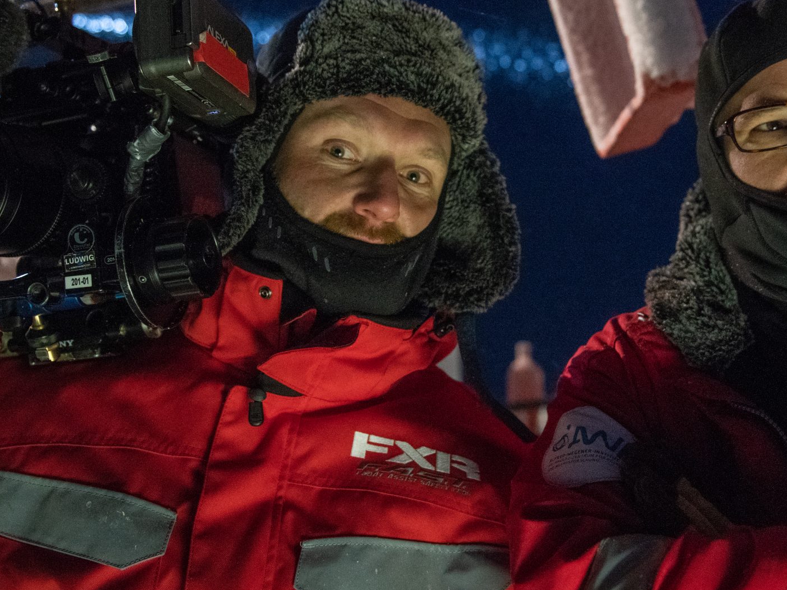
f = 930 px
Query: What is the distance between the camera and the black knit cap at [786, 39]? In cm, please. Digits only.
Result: 80.5
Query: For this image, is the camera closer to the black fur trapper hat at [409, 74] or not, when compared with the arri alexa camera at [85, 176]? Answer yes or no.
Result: no
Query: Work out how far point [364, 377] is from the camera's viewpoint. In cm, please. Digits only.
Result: 79.1
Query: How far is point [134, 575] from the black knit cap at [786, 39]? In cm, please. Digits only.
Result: 69.4
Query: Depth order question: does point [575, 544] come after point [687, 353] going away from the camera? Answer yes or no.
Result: no
